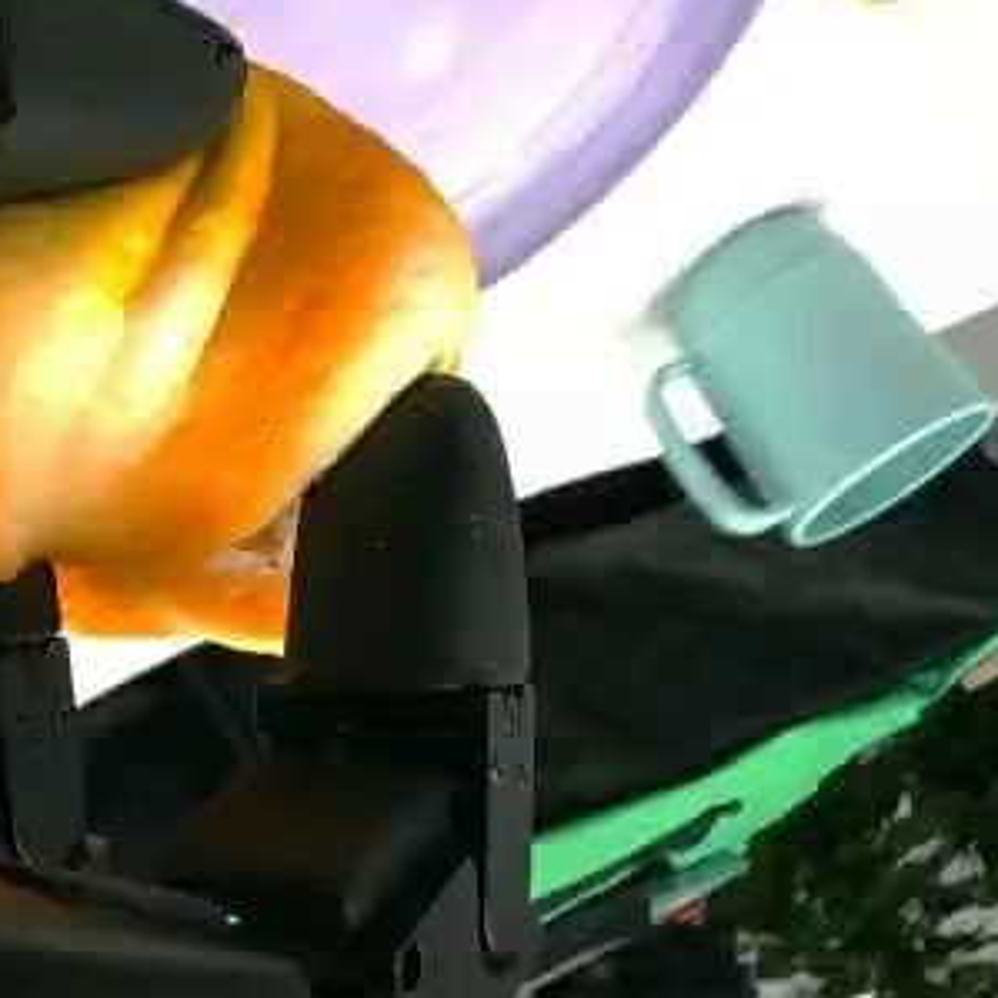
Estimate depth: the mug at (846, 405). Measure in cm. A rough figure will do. 42
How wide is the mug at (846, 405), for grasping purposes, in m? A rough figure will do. 0.11
